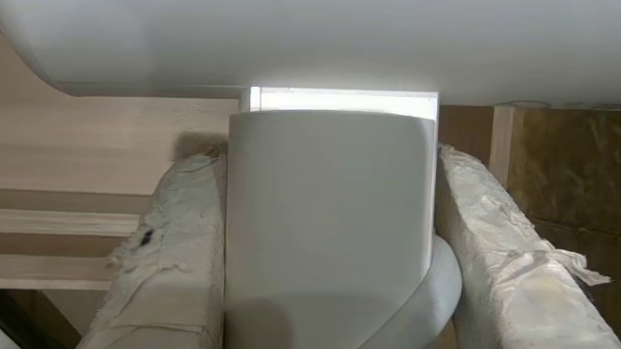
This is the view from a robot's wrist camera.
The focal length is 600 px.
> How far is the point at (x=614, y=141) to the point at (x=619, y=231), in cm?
approximately 8cm
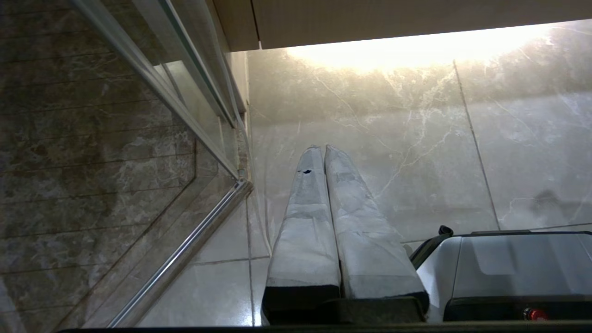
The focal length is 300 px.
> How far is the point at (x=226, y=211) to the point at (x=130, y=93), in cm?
approximately 38cm
